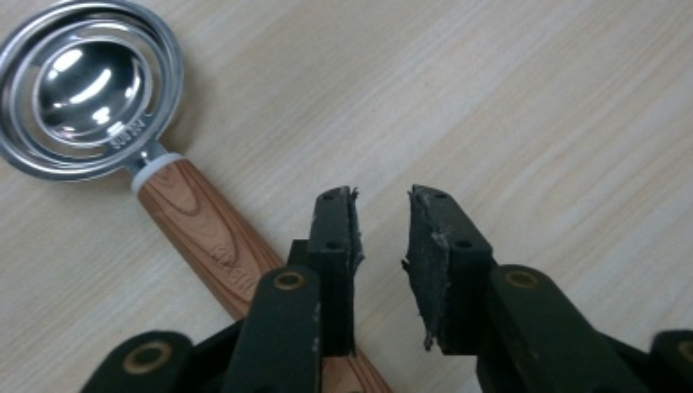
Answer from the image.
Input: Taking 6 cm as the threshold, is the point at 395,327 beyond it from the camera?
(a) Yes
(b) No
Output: a
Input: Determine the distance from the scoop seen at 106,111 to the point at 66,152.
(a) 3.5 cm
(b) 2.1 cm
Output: b
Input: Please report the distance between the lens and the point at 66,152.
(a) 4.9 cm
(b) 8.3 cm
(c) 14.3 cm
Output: c
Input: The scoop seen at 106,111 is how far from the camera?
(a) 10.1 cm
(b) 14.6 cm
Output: b
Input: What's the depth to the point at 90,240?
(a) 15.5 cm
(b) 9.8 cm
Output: a
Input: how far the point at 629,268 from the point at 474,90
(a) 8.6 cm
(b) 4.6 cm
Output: a
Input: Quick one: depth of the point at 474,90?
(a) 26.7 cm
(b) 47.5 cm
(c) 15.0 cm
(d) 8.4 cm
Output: c
